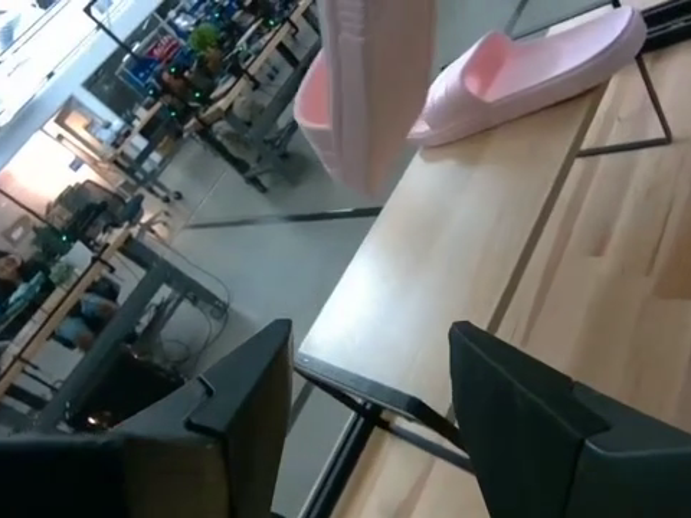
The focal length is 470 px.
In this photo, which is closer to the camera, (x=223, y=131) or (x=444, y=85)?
(x=444, y=85)

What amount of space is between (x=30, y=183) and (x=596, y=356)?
13.720ft

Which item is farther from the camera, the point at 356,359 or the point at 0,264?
the point at 0,264

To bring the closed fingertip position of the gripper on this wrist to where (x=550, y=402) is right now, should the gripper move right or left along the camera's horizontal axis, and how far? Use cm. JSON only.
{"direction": "right", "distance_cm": 2.2}

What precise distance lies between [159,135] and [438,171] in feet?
13.082

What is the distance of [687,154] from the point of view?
1.584 feet

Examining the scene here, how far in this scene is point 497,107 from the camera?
44.7 cm

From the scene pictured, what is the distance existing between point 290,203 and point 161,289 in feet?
3.652

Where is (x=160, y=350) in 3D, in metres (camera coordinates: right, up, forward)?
(-1.201, -0.594, 2.991)

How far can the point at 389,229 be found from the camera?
49.2cm

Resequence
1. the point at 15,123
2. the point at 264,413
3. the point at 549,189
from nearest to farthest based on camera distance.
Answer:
1. the point at 264,413
2. the point at 549,189
3. the point at 15,123

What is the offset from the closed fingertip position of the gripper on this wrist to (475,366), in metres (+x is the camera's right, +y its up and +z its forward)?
(0.017, 0.000, -0.021)

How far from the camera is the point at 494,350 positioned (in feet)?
0.286

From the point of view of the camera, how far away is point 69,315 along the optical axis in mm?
2748

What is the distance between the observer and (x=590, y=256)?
0.485 m

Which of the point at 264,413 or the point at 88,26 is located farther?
the point at 88,26

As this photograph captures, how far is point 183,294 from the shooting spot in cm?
316.8

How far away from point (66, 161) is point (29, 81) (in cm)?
66.7

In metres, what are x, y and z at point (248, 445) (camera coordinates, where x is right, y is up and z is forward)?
(-0.015, -0.028, 0.069)

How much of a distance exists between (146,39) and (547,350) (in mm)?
4202

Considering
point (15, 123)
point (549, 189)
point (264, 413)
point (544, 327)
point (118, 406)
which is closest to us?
point (264, 413)

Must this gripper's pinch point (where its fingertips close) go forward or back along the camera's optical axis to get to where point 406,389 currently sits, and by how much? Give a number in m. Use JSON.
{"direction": "forward", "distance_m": 0.234}

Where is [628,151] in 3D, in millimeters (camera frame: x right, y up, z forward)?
(324, 123, 538)

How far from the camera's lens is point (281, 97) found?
3.623 metres

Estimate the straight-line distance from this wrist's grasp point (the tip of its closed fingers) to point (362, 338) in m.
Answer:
0.308

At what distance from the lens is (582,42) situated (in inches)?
16.04

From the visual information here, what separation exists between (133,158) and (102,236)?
1229 millimetres
